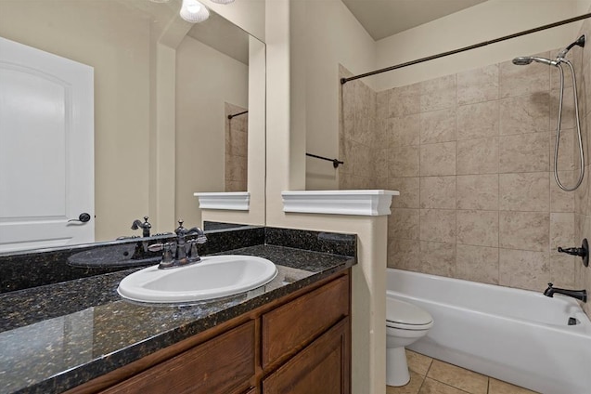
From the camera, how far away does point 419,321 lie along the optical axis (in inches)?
65.0

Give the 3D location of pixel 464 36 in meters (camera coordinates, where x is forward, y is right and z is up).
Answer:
(2.35, 1.34, 1.27)

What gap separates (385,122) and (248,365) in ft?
8.11

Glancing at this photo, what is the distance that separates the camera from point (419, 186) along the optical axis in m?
2.56

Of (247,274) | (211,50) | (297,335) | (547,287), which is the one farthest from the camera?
(547,287)

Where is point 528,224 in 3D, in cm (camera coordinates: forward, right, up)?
(208, 165, -19)

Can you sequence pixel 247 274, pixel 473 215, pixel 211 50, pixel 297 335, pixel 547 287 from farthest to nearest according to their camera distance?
pixel 473 215
pixel 547 287
pixel 211 50
pixel 247 274
pixel 297 335

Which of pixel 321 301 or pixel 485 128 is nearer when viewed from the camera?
pixel 321 301

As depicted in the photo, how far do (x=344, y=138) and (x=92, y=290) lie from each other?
1.96m

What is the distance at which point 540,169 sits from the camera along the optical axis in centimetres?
204

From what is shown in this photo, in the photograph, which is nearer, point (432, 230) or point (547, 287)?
point (547, 287)

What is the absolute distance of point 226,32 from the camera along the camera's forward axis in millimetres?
1409

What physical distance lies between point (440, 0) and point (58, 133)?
260 centimetres

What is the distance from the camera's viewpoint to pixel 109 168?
3.35ft

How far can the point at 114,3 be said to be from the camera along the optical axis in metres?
1.04

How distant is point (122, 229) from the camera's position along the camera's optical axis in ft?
3.44

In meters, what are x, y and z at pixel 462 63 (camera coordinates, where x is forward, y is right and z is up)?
(2.35, 1.33, 1.06)

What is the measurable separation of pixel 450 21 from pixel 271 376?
9.25 ft

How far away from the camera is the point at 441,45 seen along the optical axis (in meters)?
2.45

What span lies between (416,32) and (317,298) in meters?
2.55

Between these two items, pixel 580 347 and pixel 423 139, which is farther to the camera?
pixel 423 139

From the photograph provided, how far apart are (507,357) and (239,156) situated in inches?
72.8

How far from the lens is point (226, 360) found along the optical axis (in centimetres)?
70
